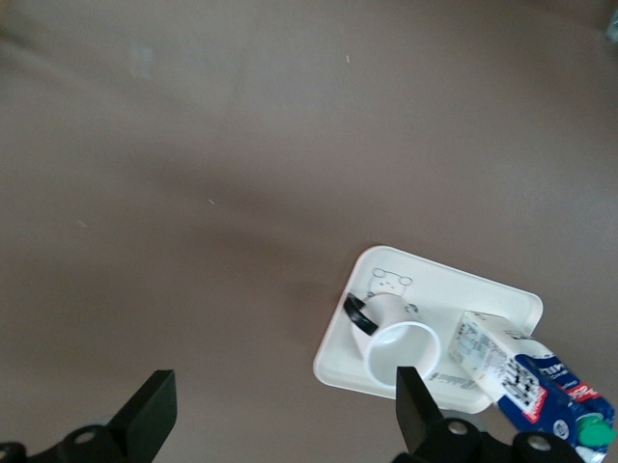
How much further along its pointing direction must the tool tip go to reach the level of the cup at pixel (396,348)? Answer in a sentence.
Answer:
The approach-axis offset between the TCP and the cup at pixel (396,348) is 36.6 cm.
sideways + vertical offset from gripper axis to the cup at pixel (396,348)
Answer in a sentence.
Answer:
Aligning the claw with the cup at pixel (396,348) in the end effector's frame takes 13.2 cm right and 13.4 cm down.
